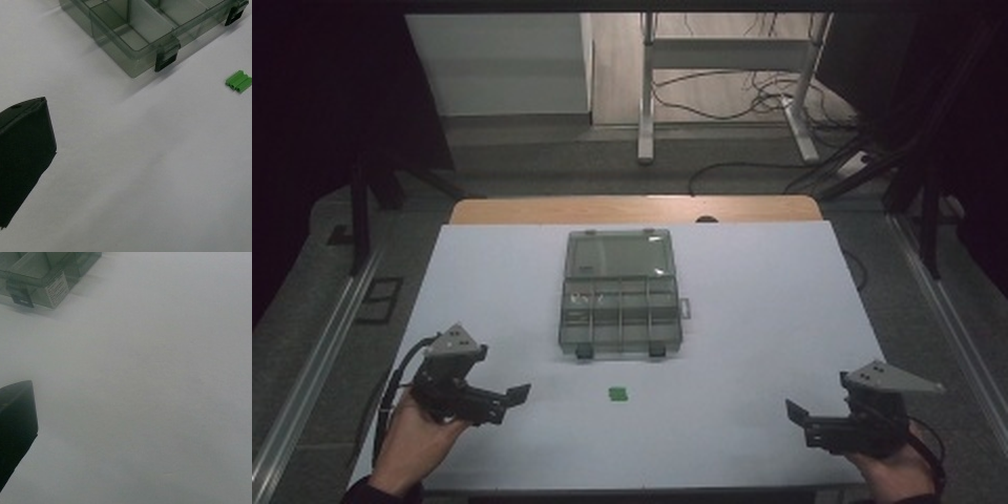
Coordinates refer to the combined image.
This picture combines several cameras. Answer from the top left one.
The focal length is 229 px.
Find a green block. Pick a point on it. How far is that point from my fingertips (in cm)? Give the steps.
Where the fingertips would meet: pixel (163, 116), depth ~ 10.8 cm
Green block: pixel (240, 81), depth ~ 24.0 cm
Ahead = object depth - fingertip depth = 24.0 - 10.8 = 13.2 cm
Right of the fingertips ~ 8.7 cm
Down from the fingertips ~ -4.3 cm
Distance = sqrt(ahead**2 + right**2 + down**2) = sqrt(13.2**2 + 8.7**2 + (-4.3)**2) = 16.4 cm
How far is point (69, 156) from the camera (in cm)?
18.4
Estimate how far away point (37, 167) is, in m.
0.077
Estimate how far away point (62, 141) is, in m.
0.189
